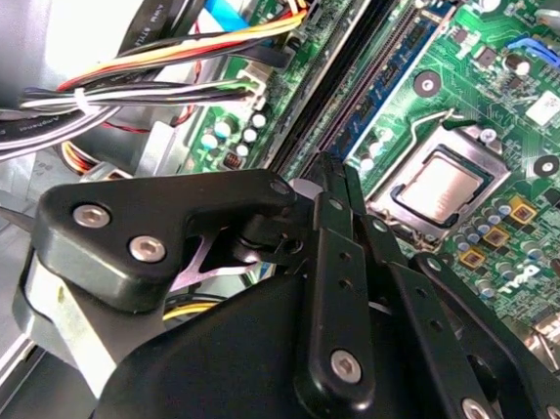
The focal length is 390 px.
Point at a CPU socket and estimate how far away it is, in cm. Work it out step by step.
Pixel: (441, 181)
Edges: (399, 223), (479, 141)
Apparent size = √((479 - 399)² + (223 - 141)²) = 115 px
Actual size ≈ 5.8 cm
Depth = focal length · actual size / apparent size = 390 · 5.8 / 115 = 19.7 cm
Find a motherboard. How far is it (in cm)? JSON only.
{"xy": [467, 101], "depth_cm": 17.5}
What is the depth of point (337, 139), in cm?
18.9
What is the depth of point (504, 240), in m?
0.207
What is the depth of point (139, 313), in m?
0.073
